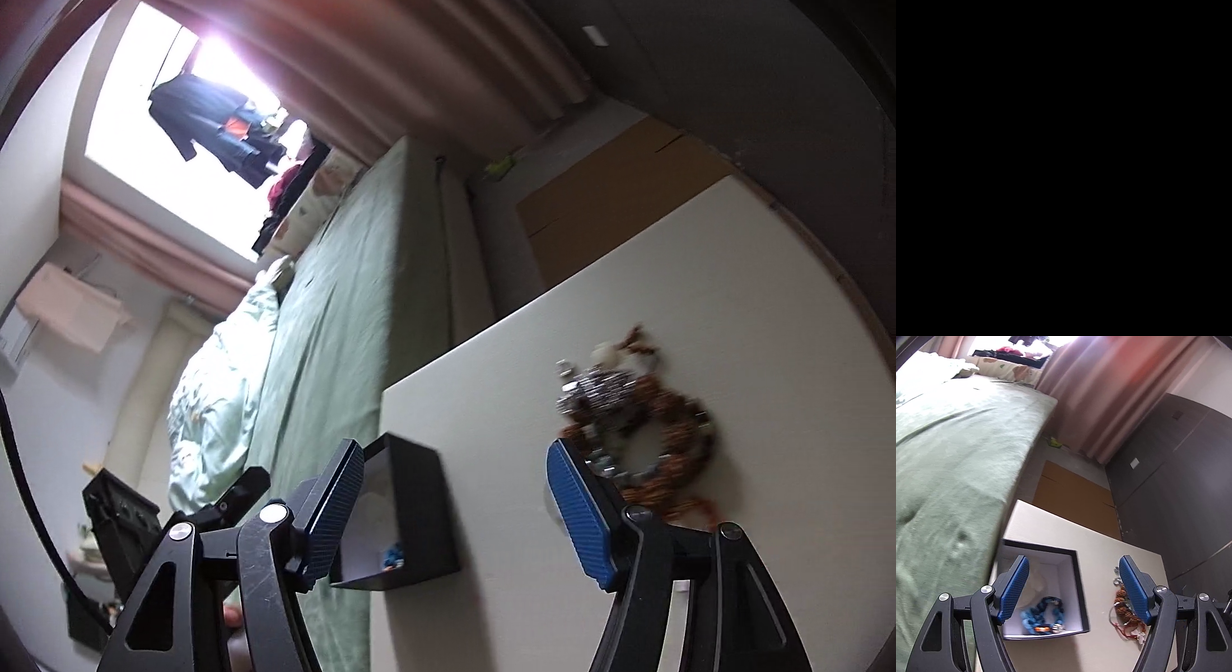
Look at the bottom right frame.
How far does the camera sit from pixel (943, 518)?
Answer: ~7.9 in
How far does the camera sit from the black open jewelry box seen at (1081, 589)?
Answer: ~7.2 in
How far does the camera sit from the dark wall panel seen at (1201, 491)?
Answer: ~24.3 in
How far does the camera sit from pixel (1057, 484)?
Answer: ~45.9 in
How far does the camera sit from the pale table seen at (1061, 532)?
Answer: ~12.0 in
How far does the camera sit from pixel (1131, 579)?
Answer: ~3.3 in
